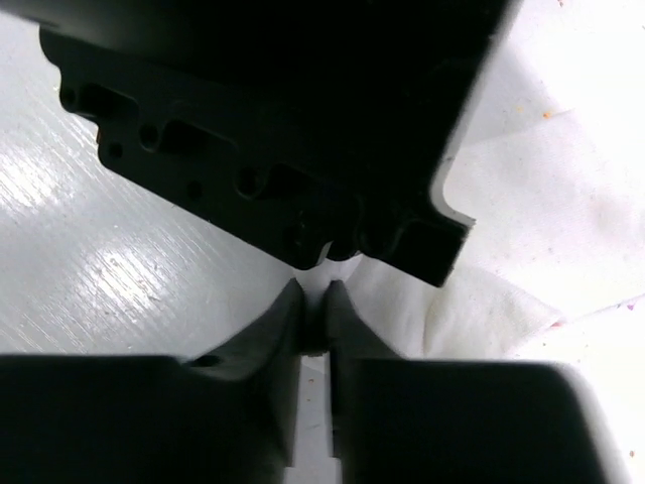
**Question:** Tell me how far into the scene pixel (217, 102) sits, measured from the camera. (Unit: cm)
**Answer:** around 5.8 cm

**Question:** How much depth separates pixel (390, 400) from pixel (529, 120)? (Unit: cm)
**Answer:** around 14.5 cm

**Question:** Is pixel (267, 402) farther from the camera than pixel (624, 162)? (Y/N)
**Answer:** N

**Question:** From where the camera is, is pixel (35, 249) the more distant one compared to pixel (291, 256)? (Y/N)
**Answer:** Y

